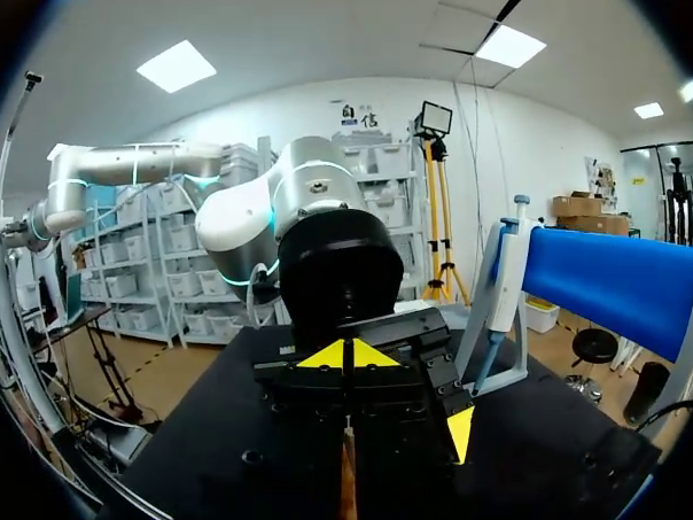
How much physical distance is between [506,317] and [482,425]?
7.10 inches

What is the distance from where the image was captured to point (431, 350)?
149 mm

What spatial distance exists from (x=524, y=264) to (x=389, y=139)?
2.307 m

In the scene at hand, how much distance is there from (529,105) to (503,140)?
946 mm

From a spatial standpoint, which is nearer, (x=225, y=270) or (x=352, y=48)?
(x=225, y=270)

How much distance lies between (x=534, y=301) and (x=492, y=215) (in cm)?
108.3

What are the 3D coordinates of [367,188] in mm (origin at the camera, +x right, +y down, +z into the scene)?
(191, -645, 2128)

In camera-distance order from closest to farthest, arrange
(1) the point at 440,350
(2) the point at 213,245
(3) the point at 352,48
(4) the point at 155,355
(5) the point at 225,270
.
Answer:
(1) the point at 440,350 → (2) the point at 213,245 → (5) the point at 225,270 → (3) the point at 352,48 → (4) the point at 155,355

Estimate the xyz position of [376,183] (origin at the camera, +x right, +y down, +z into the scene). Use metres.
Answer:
(0.274, -0.695, 2.103)

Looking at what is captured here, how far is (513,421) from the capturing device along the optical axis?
0.733ft

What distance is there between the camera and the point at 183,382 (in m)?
1.398

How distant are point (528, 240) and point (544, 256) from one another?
0.024 m

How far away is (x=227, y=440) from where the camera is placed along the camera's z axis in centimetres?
25.6

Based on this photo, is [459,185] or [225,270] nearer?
[225,270]

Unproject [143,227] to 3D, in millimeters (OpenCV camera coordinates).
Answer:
(-1991, -303, 1744)

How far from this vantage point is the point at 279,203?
0.750 ft

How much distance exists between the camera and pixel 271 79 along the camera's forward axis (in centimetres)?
189.5

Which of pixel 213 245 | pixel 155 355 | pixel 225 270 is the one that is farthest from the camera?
pixel 155 355

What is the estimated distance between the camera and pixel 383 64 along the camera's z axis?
182.4cm

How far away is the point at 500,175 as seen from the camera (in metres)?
2.221

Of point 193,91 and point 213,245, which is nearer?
point 213,245

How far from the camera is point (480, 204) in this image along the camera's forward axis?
225.9cm

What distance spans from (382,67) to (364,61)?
0.224 m
